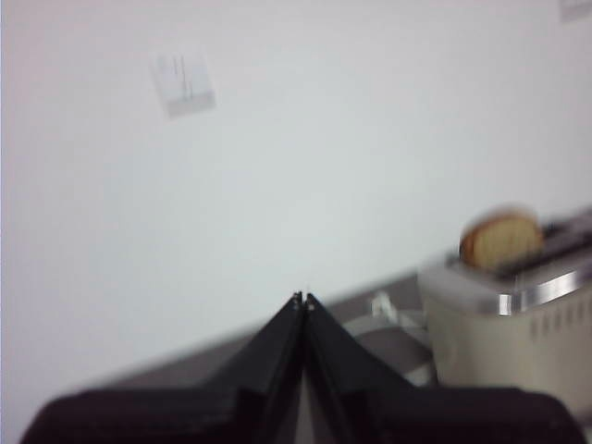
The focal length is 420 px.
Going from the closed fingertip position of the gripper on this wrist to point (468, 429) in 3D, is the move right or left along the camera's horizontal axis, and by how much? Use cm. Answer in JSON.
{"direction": "right", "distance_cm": 2.0}

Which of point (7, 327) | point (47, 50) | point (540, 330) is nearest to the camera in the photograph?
point (540, 330)

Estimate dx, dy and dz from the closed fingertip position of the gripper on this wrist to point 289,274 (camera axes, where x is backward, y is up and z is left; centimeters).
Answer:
(-73.1, -8.1, 2.6)

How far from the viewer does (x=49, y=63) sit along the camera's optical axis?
26.38 inches

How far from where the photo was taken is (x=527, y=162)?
38.43 inches

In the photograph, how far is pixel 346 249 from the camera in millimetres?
889

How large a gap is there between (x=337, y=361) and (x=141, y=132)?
0.725 m

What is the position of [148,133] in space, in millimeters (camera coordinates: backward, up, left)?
(-732, 154, 268)

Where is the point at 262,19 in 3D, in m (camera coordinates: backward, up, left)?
(-0.747, 0.359, 0.072)

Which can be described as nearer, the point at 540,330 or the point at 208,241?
the point at 540,330

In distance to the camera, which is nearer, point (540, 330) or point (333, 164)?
point (540, 330)

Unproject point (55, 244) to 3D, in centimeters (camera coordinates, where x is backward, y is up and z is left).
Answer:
(-72.3, -3.8, 42.3)

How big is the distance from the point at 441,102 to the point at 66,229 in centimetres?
76.0

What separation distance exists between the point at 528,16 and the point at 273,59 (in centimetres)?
56.9

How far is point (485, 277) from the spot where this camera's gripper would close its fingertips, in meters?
0.368

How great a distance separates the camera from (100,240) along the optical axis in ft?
2.437

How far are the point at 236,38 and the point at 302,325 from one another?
0.731 m

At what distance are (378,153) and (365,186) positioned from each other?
0.239 feet

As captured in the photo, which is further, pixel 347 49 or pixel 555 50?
pixel 555 50

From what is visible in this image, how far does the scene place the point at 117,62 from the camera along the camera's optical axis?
0.697 metres

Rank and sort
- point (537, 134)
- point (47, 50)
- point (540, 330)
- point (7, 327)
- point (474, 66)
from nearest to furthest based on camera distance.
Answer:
point (540, 330), point (47, 50), point (7, 327), point (474, 66), point (537, 134)

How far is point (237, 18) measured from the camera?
2.411ft

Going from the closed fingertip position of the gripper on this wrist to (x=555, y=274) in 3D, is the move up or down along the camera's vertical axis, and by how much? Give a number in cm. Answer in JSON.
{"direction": "down", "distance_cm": 2.4}

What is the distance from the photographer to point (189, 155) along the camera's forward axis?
758mm

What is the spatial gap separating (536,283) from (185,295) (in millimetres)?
611

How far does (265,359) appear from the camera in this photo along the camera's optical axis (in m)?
0.089

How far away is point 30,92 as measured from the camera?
670 mm
